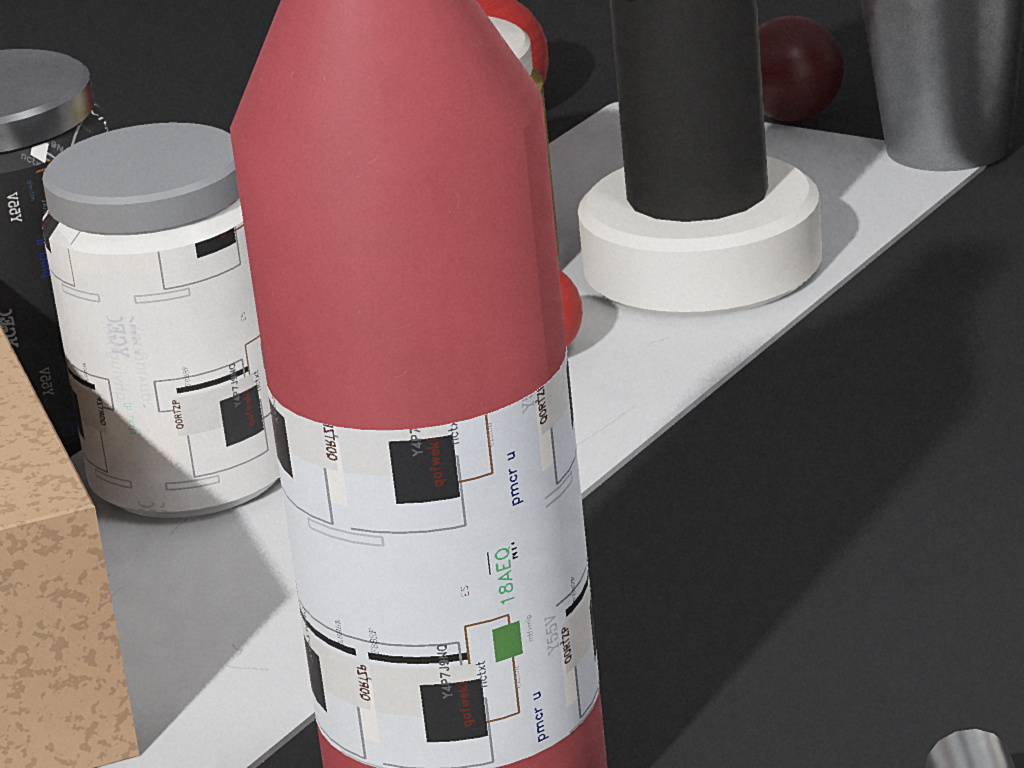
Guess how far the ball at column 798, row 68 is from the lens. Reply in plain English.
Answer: Depth: 139.3 centimeters.
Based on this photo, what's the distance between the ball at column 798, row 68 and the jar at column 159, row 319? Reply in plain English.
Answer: Estimated: 42.0 centimeters.
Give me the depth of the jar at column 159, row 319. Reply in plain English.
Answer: Approximately 108.6 centimeters.
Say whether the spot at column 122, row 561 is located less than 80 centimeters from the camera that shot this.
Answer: No
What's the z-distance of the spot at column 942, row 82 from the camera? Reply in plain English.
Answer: It's 133.0 centimeters away.
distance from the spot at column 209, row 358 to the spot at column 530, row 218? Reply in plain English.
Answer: About 28.9 centimeters.
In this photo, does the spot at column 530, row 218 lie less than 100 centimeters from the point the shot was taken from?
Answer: Yes
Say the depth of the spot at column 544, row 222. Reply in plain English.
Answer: The camera is 84.4 centimeters from the spot at column 544, row 222.
